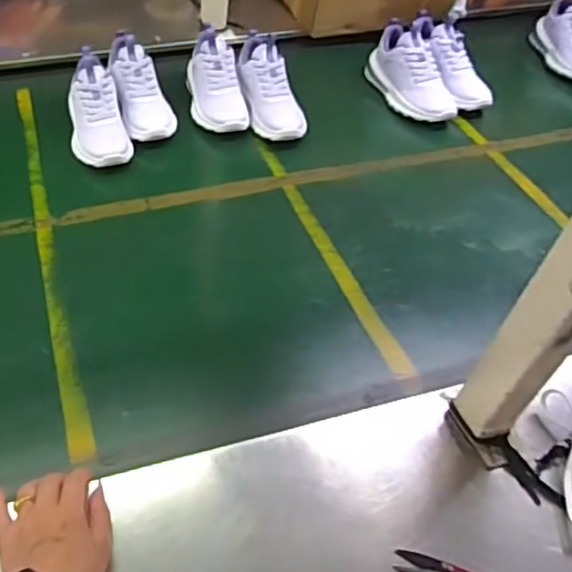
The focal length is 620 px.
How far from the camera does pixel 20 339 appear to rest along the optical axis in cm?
66.1

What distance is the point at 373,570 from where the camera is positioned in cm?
54.0

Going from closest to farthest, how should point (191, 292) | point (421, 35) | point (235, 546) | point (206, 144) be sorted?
1. point (235, 546)
2. point (191, 292)
3. point (206, 144)
4. point (421, 35)

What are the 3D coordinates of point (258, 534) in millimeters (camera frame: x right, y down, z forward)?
(-27, 208, 535)

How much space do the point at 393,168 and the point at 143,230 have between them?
1.311 feet

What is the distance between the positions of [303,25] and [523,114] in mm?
480

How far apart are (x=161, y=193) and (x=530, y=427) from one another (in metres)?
0.523

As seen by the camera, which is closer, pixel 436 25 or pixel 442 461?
pixel 442 461

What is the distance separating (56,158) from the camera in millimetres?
860

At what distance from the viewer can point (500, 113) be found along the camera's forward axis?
132.7cm

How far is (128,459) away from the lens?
0.591 meters

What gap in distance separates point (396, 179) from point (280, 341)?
353 millimetres

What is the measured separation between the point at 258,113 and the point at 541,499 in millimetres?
629

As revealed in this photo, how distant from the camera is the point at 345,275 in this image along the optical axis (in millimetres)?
789

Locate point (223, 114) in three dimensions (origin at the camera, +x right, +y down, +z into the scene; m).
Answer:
(-0.099, -0.267, 0.938)

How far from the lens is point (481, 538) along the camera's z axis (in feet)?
1.933

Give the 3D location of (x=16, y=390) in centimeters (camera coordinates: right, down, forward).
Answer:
(-28.5, 11.0, 62.2)

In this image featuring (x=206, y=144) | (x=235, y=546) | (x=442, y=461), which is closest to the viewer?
(x=235, y=546)

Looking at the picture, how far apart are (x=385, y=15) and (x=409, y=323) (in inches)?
25.62

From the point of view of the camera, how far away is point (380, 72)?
106.9 centimetres

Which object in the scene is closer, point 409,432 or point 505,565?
point 505,565

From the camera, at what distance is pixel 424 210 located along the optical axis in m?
0.912

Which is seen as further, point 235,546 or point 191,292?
point 191,292
